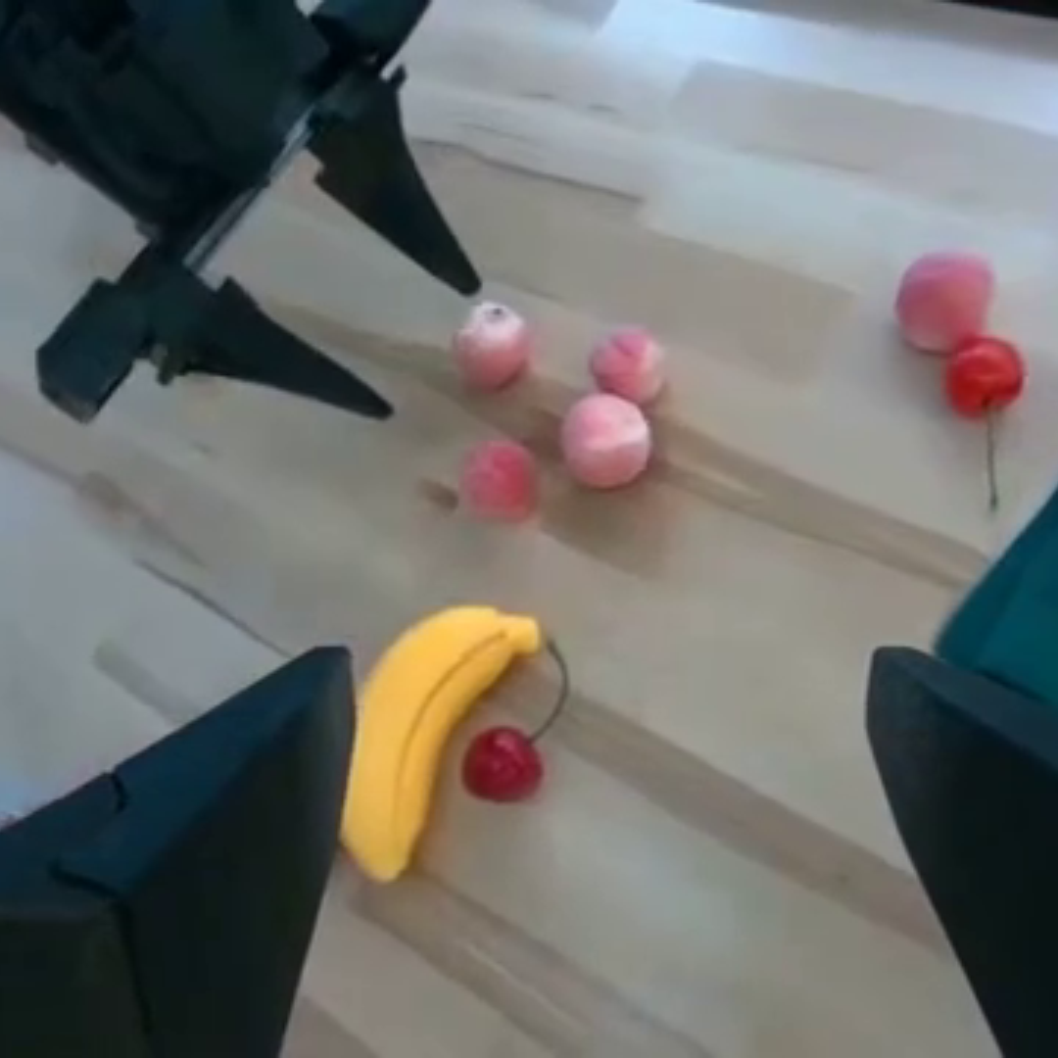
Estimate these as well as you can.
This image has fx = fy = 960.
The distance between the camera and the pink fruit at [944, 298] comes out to 31.6 cm.
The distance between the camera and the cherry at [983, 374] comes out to 30.8 cm.
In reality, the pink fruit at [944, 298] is 2.9 cm wide.
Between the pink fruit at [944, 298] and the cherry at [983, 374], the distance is 2.9 cm.
